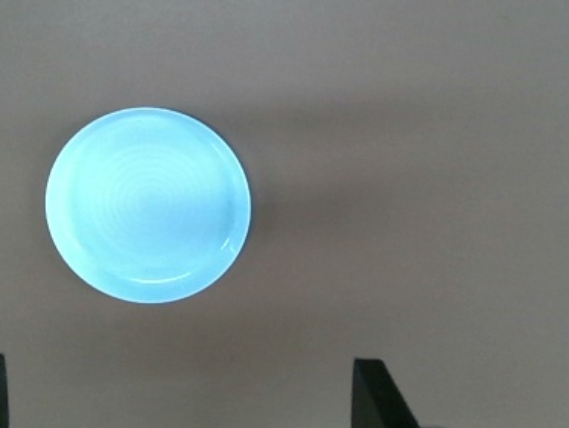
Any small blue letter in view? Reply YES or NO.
NO
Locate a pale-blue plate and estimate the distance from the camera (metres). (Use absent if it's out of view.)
[148, 204], 0.541 m
